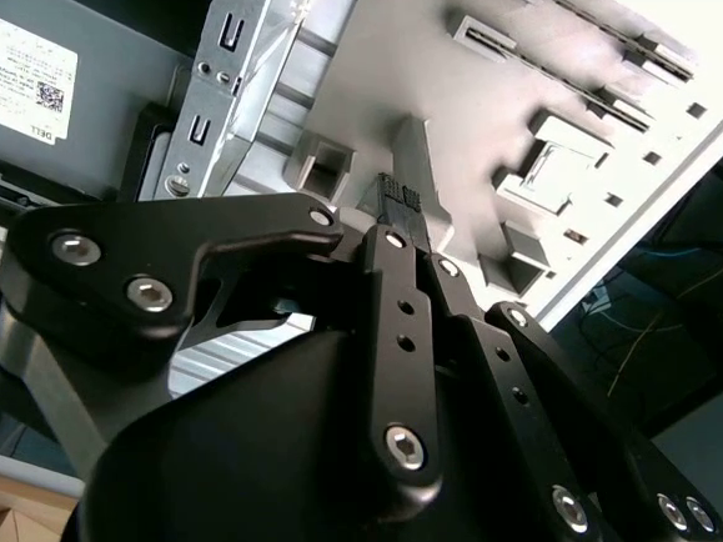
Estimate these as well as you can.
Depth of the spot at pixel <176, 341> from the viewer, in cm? It's about 7.3 cm away.
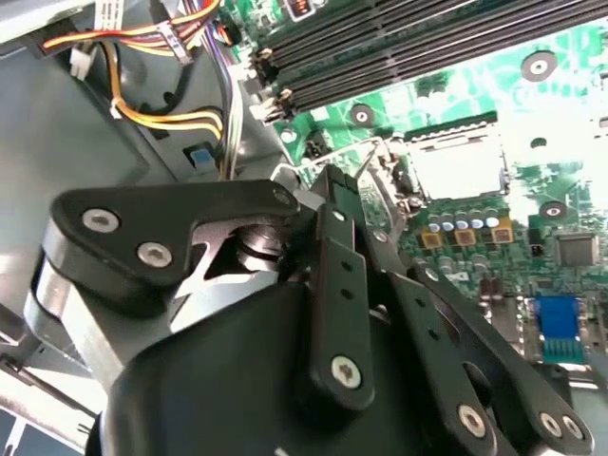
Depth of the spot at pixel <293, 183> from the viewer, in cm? It's about 23.5 cm away.
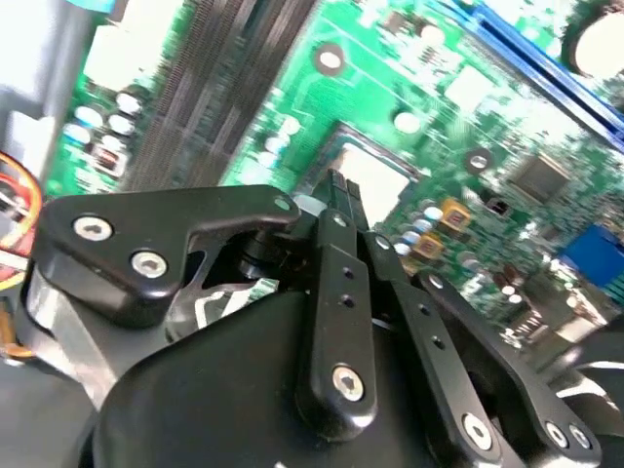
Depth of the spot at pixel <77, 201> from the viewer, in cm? It's about 7.5 cm away.
